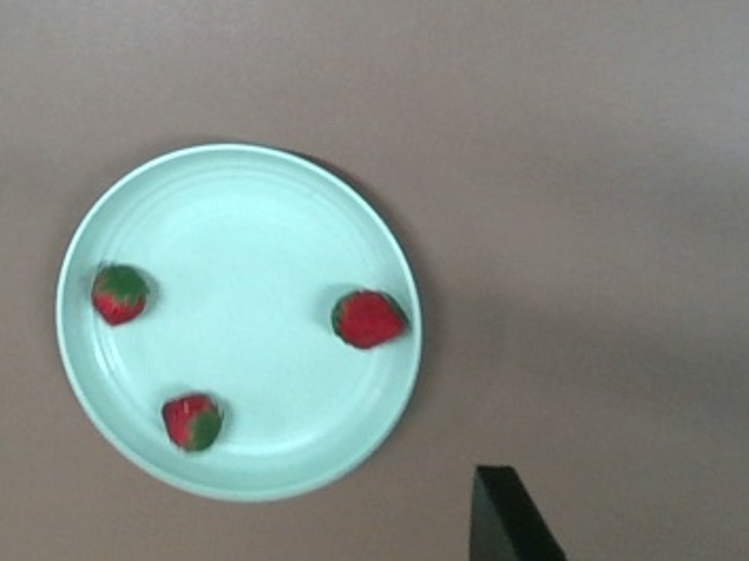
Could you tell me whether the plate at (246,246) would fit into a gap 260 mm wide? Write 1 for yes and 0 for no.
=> 1
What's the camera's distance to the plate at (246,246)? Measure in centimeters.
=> approximately 45.4 cm
